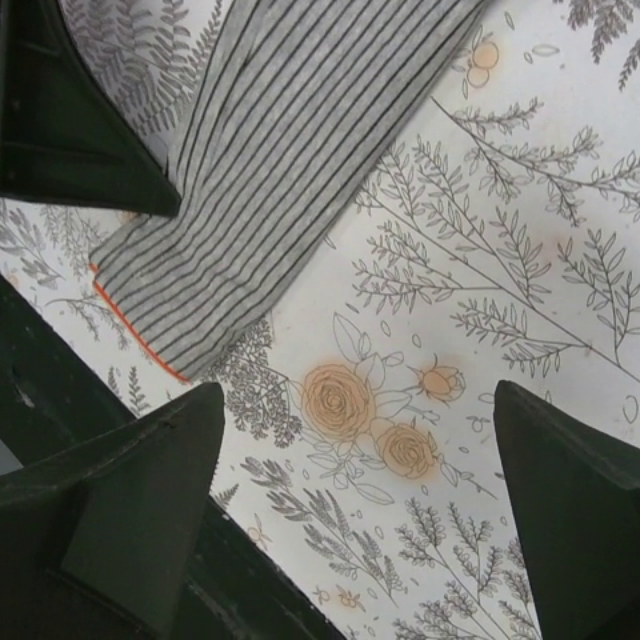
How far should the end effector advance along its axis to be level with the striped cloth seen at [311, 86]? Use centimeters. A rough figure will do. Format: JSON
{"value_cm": 14}
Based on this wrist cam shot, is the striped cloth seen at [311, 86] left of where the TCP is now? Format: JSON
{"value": true}
